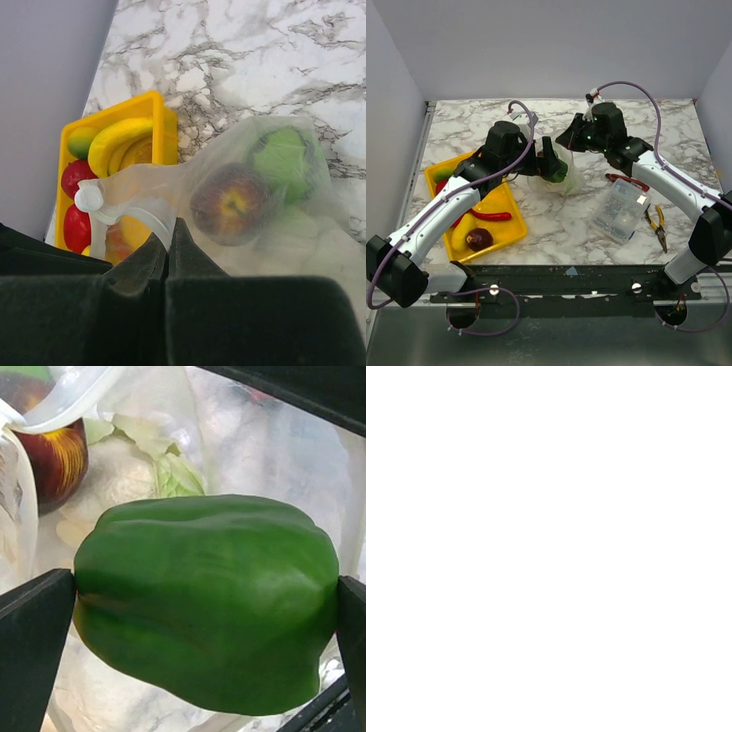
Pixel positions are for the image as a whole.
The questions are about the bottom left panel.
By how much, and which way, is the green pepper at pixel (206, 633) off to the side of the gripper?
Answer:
right by 0.3 centimetres
